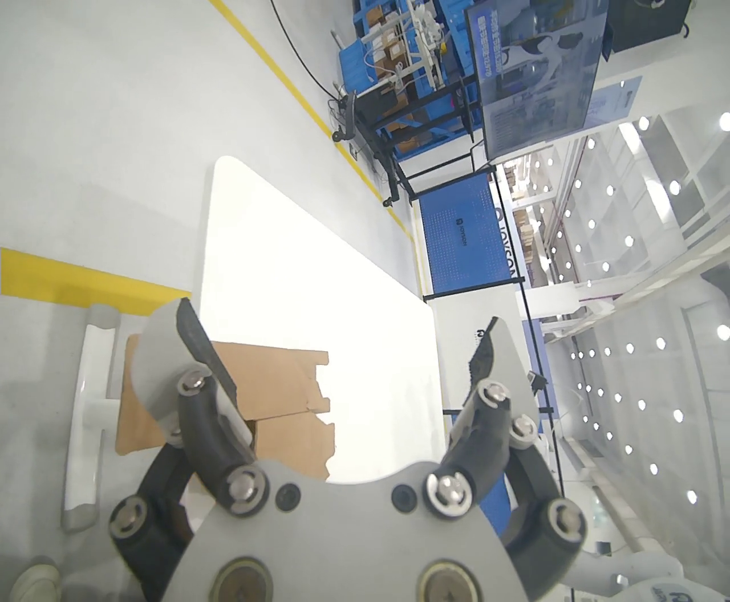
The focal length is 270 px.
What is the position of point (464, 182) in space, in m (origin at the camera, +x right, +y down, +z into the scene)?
(1.571, -1.672, 3.633)

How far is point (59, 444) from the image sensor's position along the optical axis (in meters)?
0.52

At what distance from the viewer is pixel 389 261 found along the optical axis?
268.1cm

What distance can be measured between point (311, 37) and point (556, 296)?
15.831 feet

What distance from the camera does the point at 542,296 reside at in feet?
14.58

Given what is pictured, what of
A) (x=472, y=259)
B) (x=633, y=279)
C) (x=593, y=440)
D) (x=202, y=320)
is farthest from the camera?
(x=593, y=440)

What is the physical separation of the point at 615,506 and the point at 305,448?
7059 mm

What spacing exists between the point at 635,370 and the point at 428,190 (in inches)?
196.00

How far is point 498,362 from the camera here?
0.10 metres

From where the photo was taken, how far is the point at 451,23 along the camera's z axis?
2465 mm

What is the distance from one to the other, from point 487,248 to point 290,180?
9.164 feet

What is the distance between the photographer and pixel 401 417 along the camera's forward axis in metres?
0.65

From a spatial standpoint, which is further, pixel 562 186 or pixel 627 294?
pixel 562 186

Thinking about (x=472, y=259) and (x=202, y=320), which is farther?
(x=472, y=259)

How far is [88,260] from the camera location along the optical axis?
63.5 cm

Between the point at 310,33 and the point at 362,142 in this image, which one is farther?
the point at 362,142

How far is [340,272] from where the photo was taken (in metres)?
0.47

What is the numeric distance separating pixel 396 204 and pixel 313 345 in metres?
3.26

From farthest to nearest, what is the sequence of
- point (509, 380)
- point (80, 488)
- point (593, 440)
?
point (593, 440), point (80, 488), point (509, 380)

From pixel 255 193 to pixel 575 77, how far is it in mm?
2673

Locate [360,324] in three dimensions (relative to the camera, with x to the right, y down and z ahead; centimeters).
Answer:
(2.3, 3.4, 52.1)

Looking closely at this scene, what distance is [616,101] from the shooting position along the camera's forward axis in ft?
7.34

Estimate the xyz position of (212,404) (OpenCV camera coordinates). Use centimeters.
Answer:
(-4.0, 2.9, 7.8)
